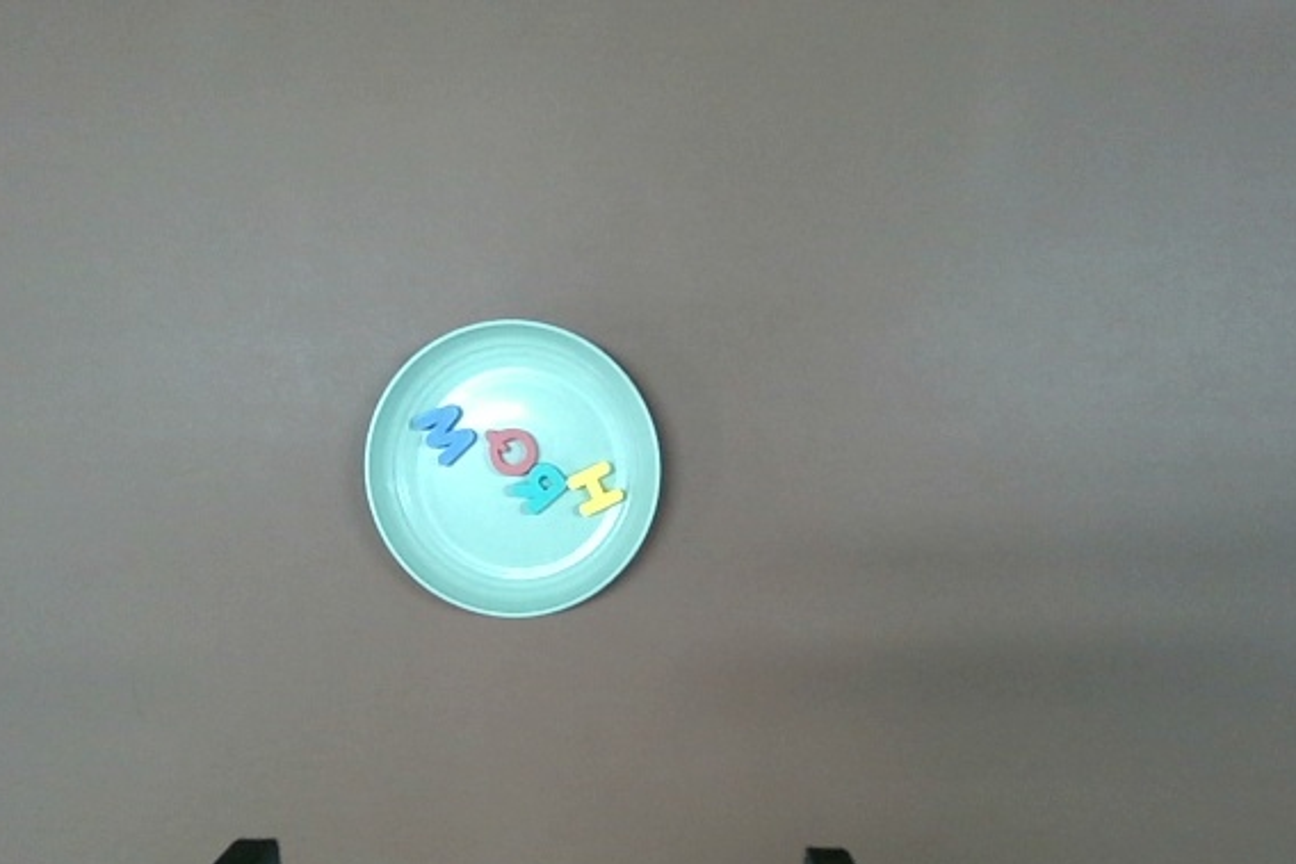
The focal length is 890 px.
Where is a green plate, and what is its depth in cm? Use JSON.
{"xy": [503, 571], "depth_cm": 62.2}
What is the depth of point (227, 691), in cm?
64.6
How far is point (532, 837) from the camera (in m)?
0.656
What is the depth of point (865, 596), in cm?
62.4
